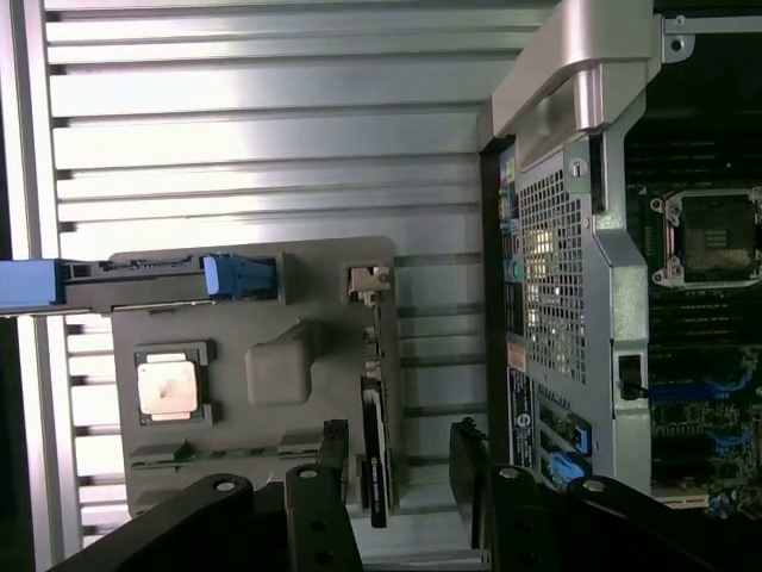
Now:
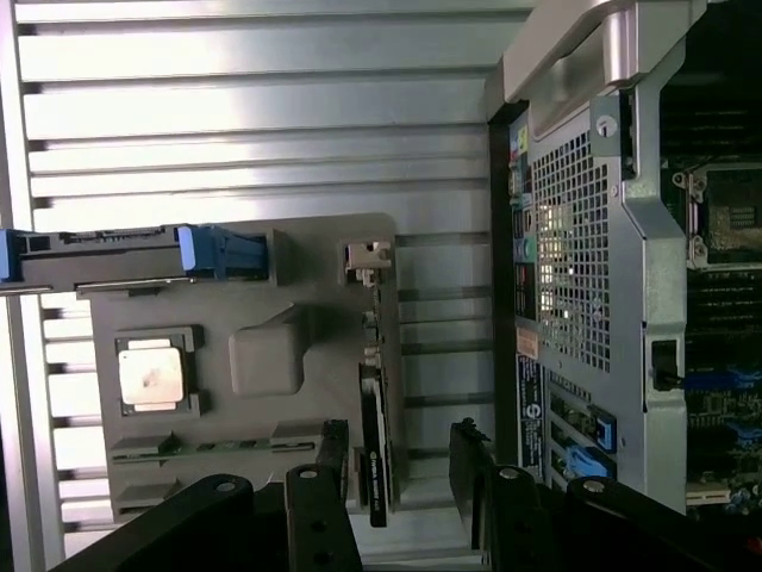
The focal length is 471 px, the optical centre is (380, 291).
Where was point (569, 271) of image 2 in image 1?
[552, 291]
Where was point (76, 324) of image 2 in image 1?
[98, 339]
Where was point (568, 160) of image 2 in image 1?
[549, 192]
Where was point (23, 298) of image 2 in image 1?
[50, 316]
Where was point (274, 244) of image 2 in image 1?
[283, 266]
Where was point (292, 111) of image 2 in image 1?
[298, 142]
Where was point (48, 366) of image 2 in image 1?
[71, 378]
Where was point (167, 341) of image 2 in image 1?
[182, 355]
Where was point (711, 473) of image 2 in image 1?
[691, 479]
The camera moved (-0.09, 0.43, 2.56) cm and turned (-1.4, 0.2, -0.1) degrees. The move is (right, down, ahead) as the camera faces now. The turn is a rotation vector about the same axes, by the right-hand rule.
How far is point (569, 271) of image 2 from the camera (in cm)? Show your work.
Same point in image 1: (552, 291)
Lens distortion: small
Without the rotation = (552, 291) rotated by (1.4, -0.2, 0.1) degrees = (550, 280)
Parallax in x = 550 - 569 = -19 px
Pixels from centre = 550 - 380 = 170 px
Depth = (focal length × move right - pixels from centre × move ahead) / parallax = (471 × (-0.09) - 170 × 2.56) / (-19) = (-42.39 - 435.2) / (-19) = -477.59 / (-19) = 25.1 cm
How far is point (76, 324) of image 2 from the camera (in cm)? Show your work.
Same point in image 1: (98, 339)
Lens distortion: small
Without the rotation = (98, 339) rotated by (1.4, -0.2, 0.1) degrees = (96, 327)
Parallax in x = 96 - 76 = 20 px
Pixels from centre = 96 - 380 = -284 px
Depth = (focal length × move right - pixels from centre × move ahead) / parallax = (471 × (-0.09) - (-284) × 2.56) / 20 = (-42.39 - (-727.04)) / 20 = 684.65 / 20 = 34.2 cm
